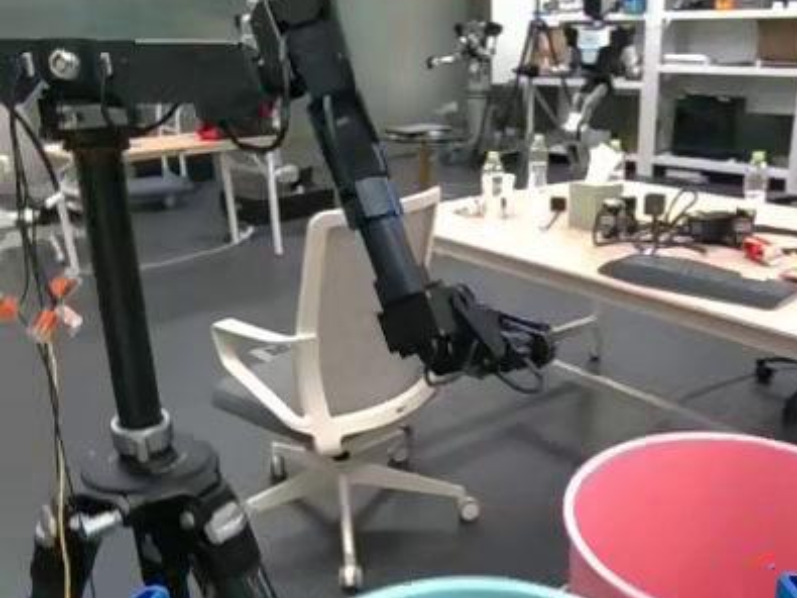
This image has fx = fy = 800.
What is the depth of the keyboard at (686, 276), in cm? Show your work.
True size: about 42.4 cm
Edges: (609, 262), (792, 296)
Size in pixels = sqrt((792 - 609)^2 + (296 - 262)^2) = 186 px
Distance from the camera = focal length * true size / size in pixels = 800 * 42.4 / 186 = 182.4 cm
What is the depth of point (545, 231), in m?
2.24
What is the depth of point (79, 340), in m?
3.67
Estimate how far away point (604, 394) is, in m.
3.00
